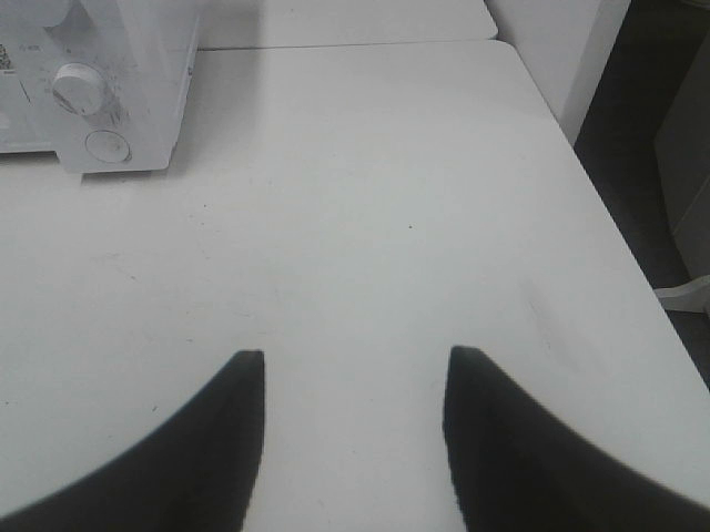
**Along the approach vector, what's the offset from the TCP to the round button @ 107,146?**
0.390 meters.

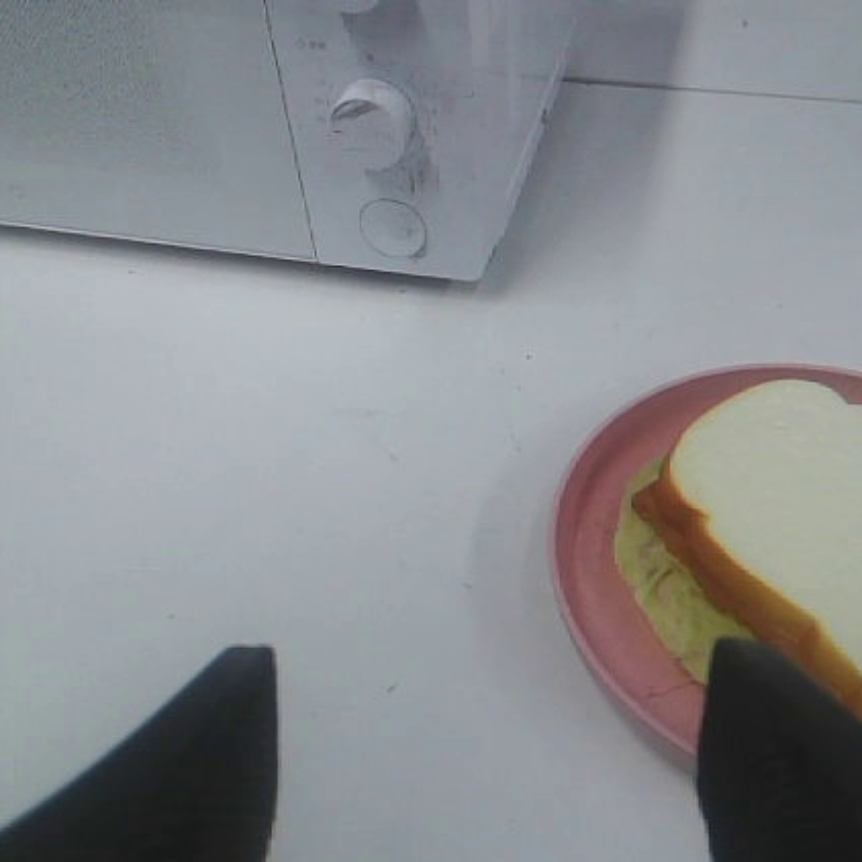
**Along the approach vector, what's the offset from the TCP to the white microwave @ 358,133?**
0.388 meters.

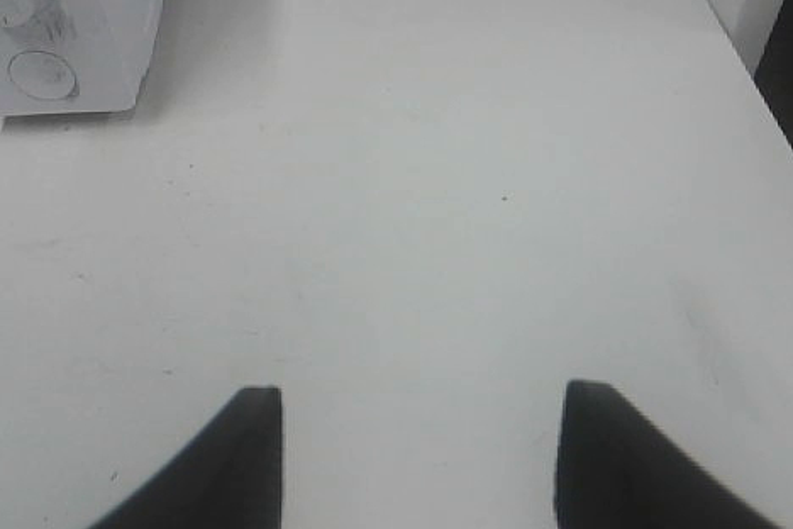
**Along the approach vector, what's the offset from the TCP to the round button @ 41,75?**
0.390 meters.

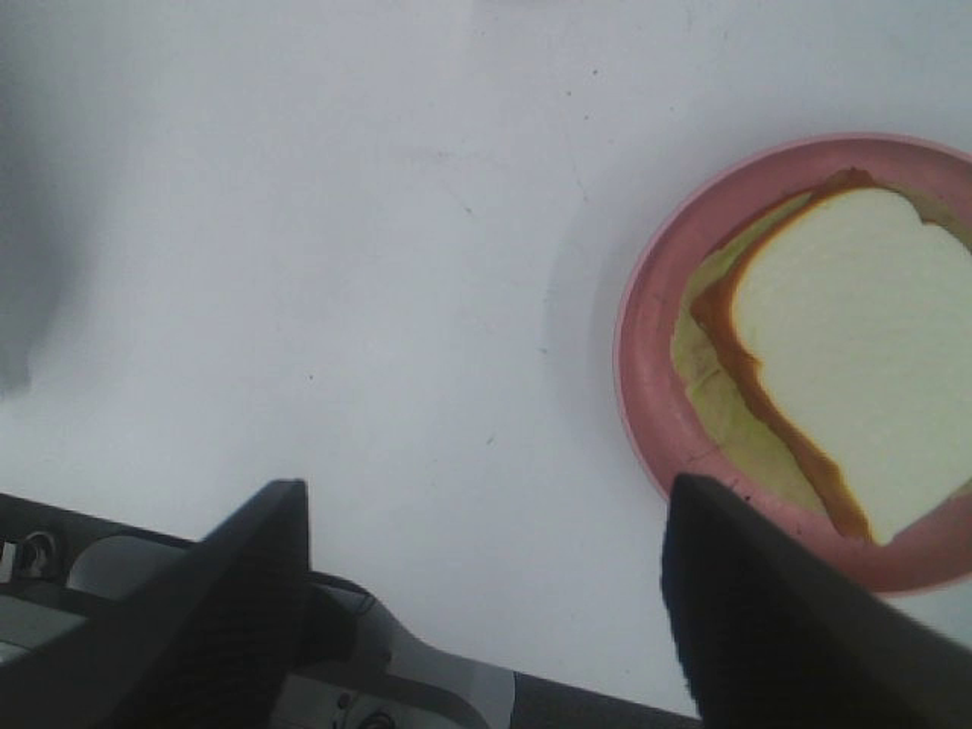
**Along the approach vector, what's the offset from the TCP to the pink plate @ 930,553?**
0.185 meters.

